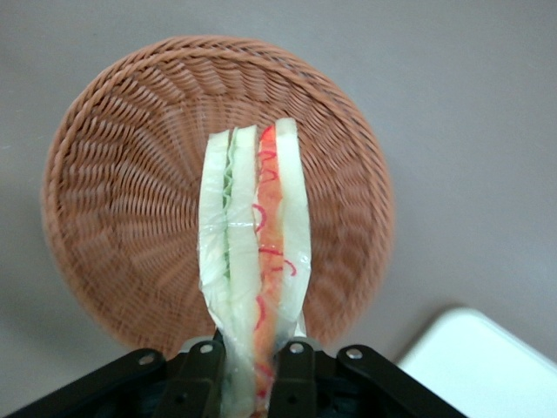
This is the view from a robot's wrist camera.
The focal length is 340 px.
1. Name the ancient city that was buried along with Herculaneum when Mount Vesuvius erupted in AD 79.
The city was Pompeii.
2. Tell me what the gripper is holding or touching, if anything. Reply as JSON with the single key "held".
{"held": "sandwich in clear wrapping"}
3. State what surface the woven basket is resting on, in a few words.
On a plain grey surface.
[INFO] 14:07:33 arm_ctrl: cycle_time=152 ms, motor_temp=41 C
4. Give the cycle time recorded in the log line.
152 ms
5. the depth at the spot at <184, 262>?
33.3 centimetres.
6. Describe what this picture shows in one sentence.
A black robot gripper holds a plastic-wrapped sandwich above a round woven basket on a grey surface, with part of a white object at the lower right.
